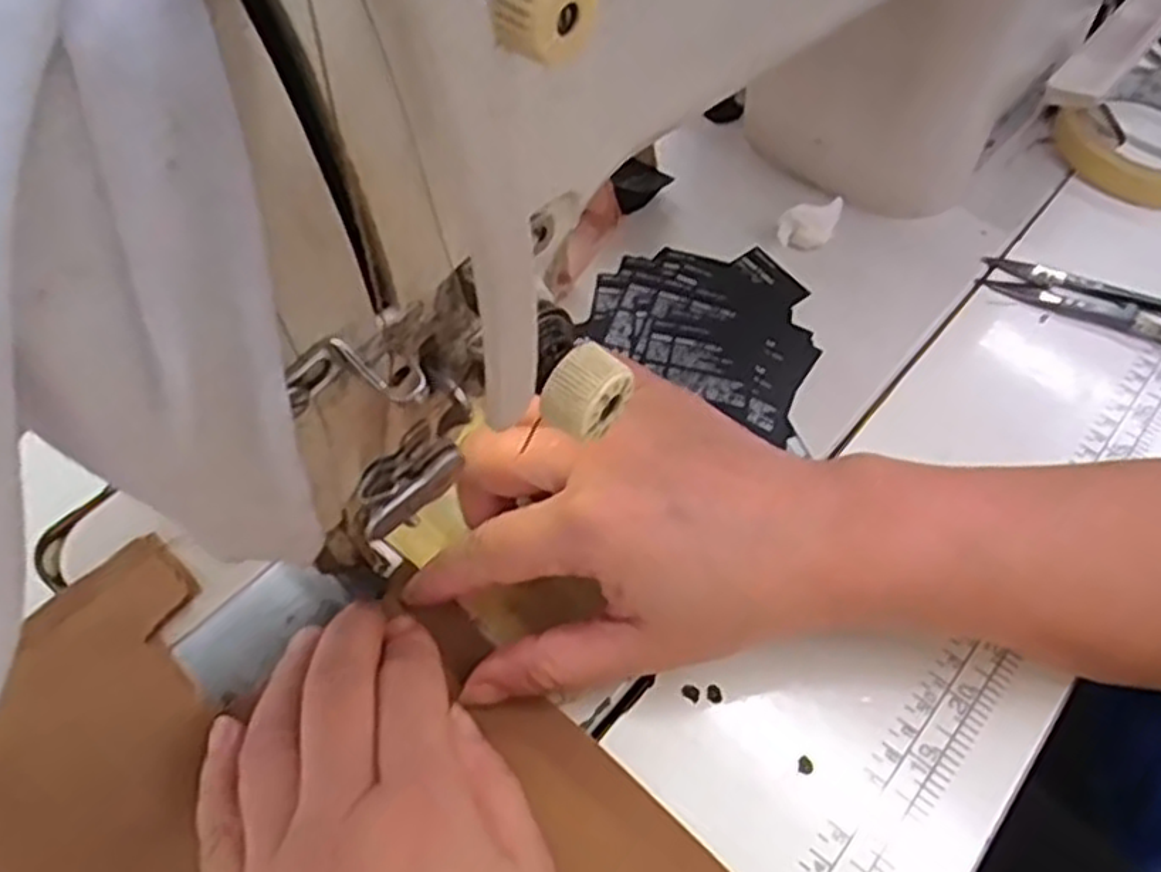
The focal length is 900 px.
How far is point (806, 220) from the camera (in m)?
0.390
